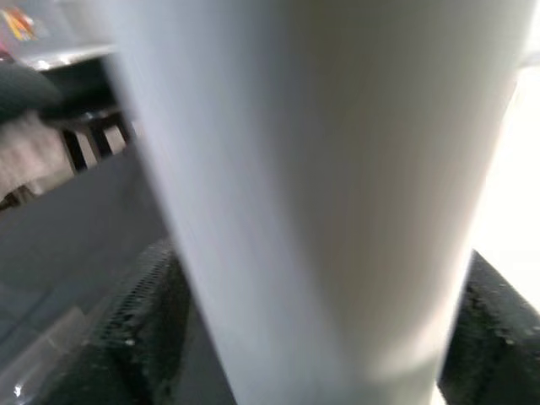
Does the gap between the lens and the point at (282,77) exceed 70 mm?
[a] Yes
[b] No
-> [b]
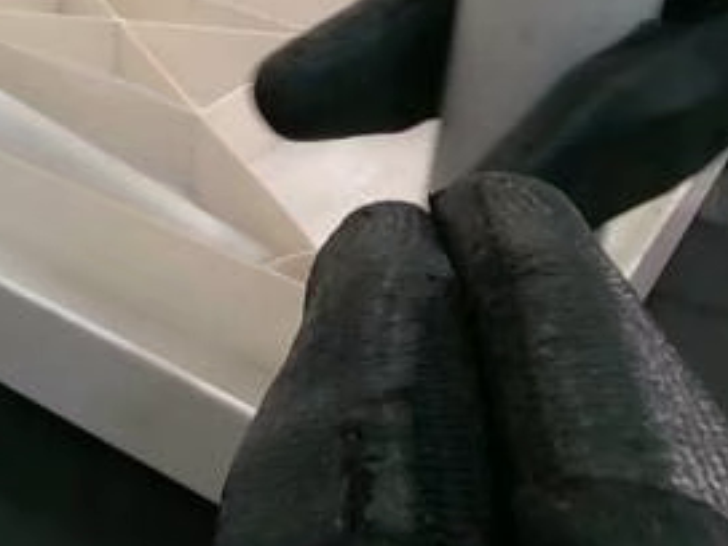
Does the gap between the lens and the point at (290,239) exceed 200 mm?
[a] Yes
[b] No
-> [a]
